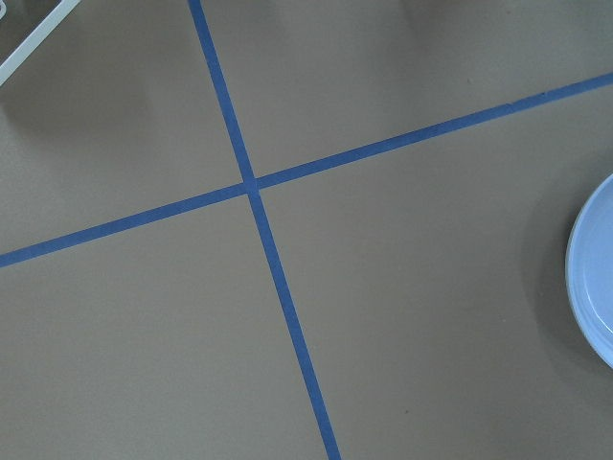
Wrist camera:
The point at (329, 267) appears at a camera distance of 0.369m.
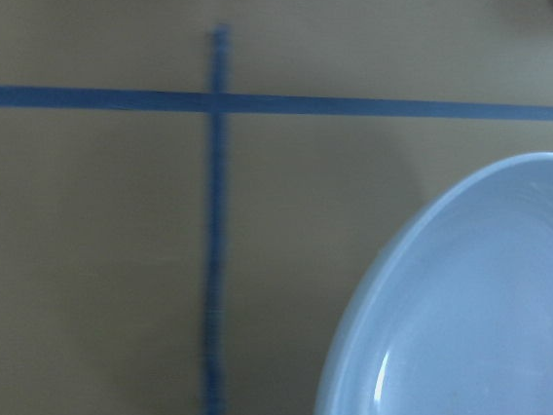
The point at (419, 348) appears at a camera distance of 0.197m.
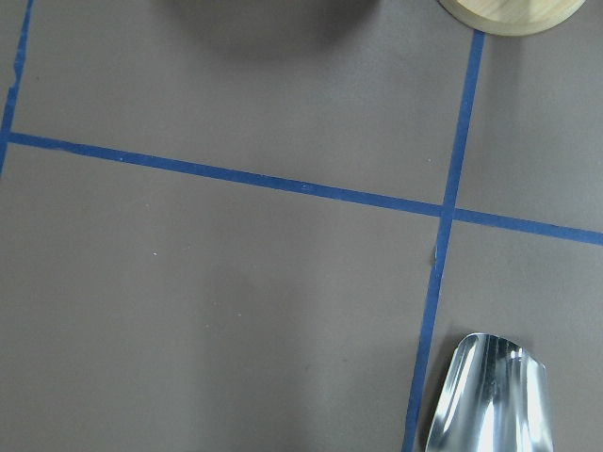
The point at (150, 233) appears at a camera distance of 0.382m.
